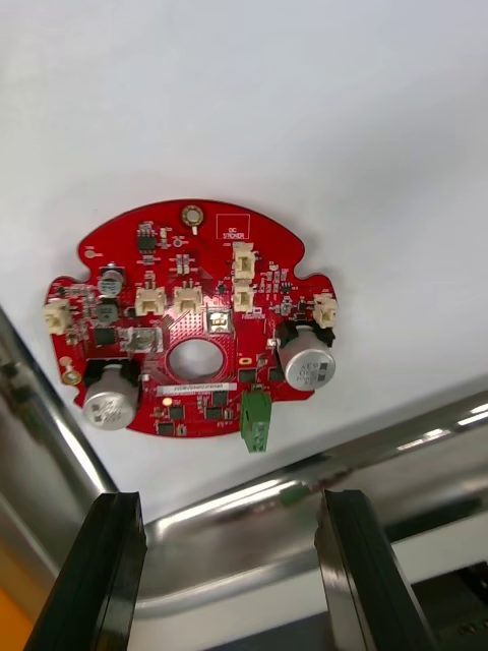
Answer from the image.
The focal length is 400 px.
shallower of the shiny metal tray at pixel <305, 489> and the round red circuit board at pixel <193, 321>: The round red circuit board
